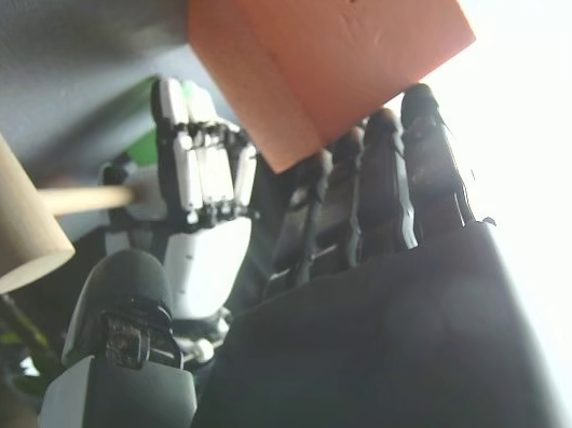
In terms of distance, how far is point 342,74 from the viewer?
6.32 inches

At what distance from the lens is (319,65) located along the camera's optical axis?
6.23 inches

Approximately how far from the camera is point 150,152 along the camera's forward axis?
0.378m

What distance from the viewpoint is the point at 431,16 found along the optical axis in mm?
169

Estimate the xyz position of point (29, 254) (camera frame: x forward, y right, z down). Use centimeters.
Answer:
(15.8, -10.9, 1.8)

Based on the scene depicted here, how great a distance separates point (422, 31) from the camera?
0.553 feet

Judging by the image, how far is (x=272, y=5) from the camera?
15.4 cm

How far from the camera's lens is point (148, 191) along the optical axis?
0.933ft

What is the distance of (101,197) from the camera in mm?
241

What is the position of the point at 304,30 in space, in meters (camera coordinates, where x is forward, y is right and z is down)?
(0.157, 0.008, -0.080)

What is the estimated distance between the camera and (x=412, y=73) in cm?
16.7

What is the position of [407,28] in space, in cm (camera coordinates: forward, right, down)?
(16.6, 5.8, -8.8)
